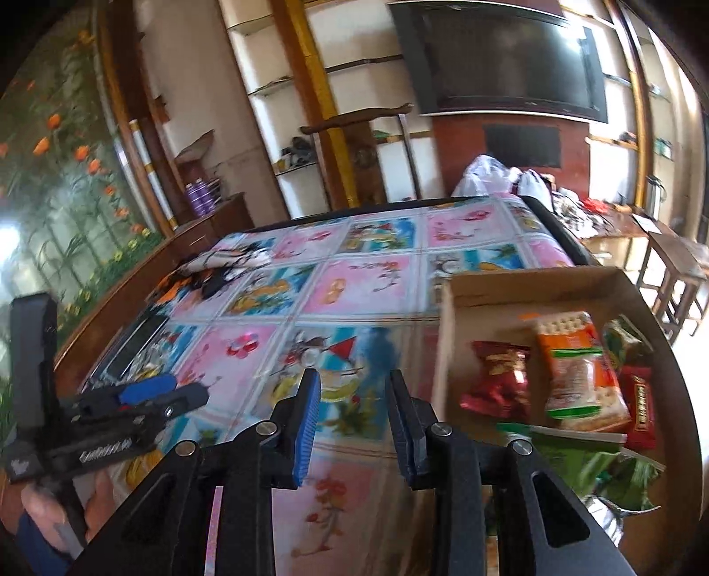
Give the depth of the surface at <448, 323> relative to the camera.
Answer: 0.230 m
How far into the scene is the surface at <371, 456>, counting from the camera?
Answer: 0.179 m
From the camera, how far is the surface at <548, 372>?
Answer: 0.156 m
